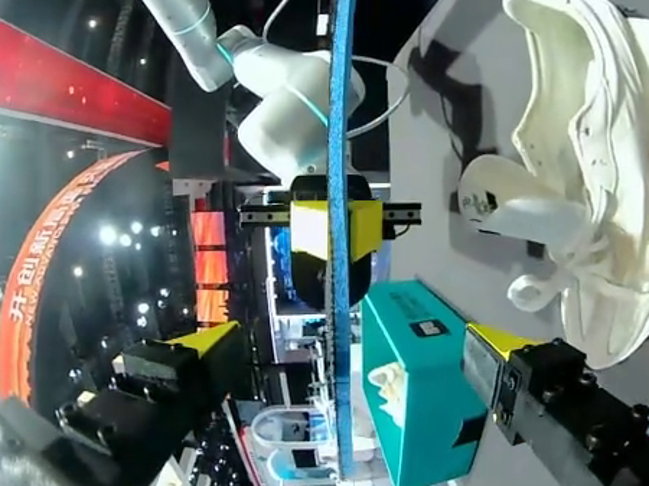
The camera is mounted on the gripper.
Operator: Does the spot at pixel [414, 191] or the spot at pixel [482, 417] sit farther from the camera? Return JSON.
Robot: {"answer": "spot at pixel [414, 191]"}
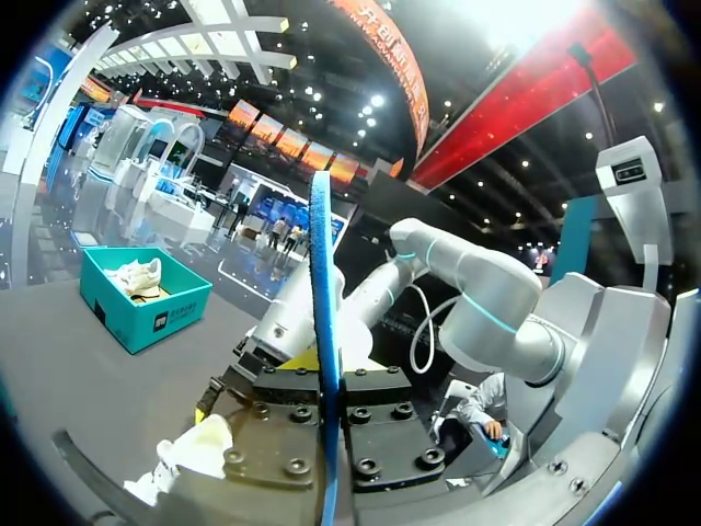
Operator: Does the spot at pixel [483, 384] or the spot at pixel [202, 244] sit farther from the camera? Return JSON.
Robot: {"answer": "spot at pixel [202, 244]"}
